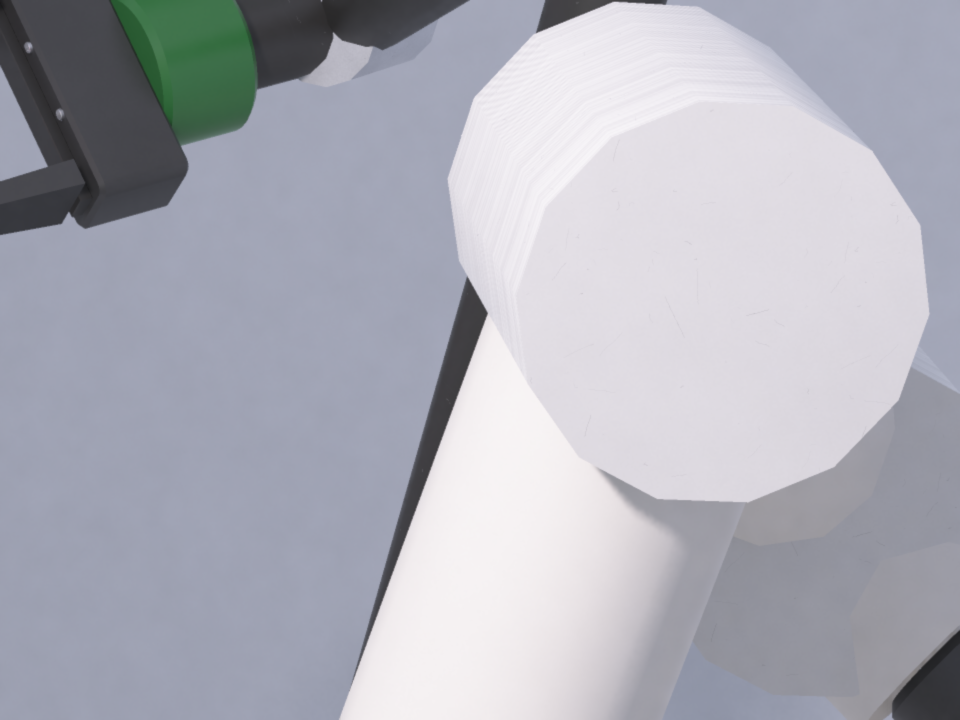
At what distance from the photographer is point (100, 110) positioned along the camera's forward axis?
1.819 meters

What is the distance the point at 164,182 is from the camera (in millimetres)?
1823

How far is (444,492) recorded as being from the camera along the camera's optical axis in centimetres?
107.0

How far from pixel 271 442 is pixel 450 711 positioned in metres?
2.696

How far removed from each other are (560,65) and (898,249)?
0.106 m

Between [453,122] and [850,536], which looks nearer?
[850,536]

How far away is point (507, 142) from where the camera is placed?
3.479ft

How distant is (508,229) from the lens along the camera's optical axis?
103.4cm

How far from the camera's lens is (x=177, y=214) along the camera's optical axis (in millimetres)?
3721

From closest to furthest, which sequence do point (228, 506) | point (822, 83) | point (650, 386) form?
point (650, 386) → point (822, 83) → point (228, 506)

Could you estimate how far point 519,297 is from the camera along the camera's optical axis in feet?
3.313

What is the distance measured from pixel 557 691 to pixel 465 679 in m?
0.023

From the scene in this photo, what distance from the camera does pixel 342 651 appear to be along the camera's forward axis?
3788 mm

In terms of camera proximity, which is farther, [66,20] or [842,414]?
[66,20]

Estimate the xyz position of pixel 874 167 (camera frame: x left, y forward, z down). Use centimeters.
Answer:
(-9.5, 101.4, -4.6)

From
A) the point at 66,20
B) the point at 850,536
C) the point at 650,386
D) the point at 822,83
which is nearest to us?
the point at 650,386

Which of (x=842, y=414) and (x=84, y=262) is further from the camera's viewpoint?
(x=84, y=262)

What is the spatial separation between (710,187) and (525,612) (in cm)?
12.2

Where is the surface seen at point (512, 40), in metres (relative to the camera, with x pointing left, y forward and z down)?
(-0.028, 3.607, -0.272)

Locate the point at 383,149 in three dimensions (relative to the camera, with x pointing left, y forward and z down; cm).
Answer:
(8.3, 366.0, -18.2)

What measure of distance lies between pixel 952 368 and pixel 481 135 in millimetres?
2530

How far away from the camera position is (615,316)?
1015 millimetres

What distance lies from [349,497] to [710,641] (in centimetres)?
258.2
